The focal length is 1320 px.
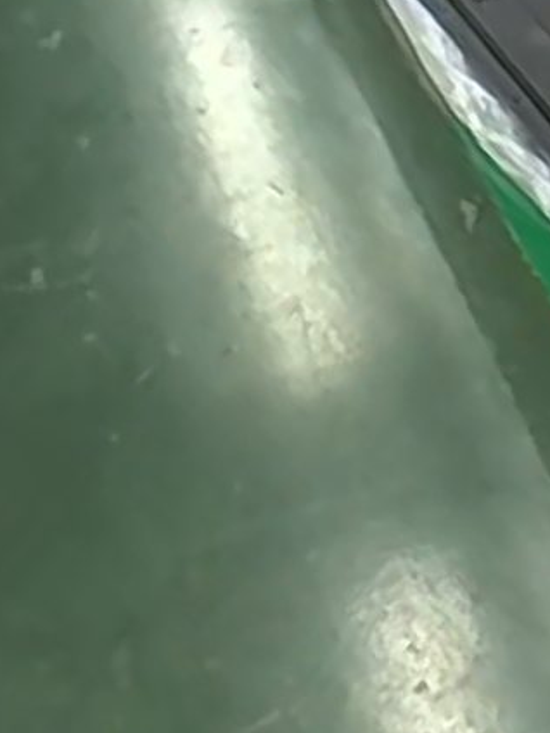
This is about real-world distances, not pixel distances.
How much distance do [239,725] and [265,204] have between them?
298 millimetres

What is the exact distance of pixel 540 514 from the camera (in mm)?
553

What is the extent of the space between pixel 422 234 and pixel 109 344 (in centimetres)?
17.0

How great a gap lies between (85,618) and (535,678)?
18.6 centimetres

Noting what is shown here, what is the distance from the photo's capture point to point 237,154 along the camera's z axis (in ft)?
2.423

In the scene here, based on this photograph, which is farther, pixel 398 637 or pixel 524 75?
pixel 524 75

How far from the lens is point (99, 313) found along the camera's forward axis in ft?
2.236

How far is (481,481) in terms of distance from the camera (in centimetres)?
56.8

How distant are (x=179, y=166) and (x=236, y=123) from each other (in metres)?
0.047

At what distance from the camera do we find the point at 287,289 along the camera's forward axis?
67.0 centimetres

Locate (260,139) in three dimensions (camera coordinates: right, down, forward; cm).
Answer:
(-0.8, -13.0, 74.9)

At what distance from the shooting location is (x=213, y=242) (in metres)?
0.696

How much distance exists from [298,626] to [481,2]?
44.2cm

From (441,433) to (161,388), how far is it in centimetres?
13.9

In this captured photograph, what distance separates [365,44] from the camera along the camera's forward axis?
807 millimetres

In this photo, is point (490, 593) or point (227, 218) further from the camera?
point (227, 218)

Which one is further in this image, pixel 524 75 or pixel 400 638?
pixel 524 75

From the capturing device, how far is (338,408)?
61.1 cm

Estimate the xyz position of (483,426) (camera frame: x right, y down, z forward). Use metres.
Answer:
(0.093, 0.026, 0.587)

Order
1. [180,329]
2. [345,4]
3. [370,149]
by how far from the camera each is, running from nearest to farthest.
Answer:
1. [180,329]
2. [370,149]
3. [345,4]

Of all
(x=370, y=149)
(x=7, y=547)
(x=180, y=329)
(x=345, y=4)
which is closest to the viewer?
(x=7, y=547)

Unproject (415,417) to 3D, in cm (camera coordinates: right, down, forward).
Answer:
(6.4, 2.3, 59.8)

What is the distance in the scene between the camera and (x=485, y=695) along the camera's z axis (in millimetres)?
504
